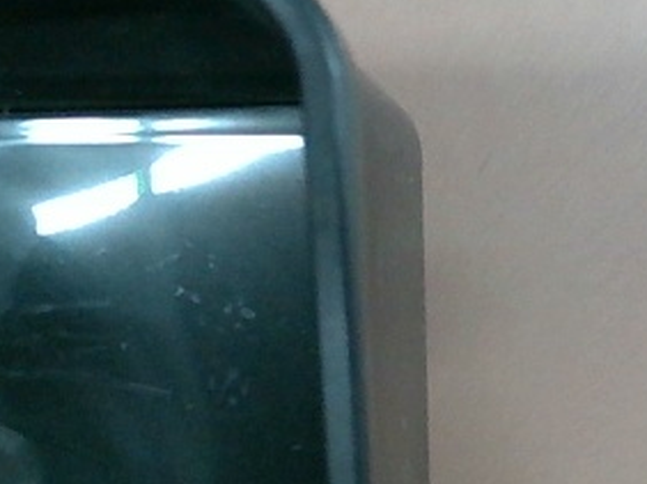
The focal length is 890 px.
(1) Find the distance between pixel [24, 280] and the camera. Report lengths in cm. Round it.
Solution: 22
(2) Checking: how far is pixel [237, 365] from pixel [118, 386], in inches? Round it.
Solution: 1
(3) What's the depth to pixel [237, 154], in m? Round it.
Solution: 0.20
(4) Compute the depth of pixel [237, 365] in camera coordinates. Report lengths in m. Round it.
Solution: 0.21
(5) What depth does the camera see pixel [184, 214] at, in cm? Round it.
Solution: 21
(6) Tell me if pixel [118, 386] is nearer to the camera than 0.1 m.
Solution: No
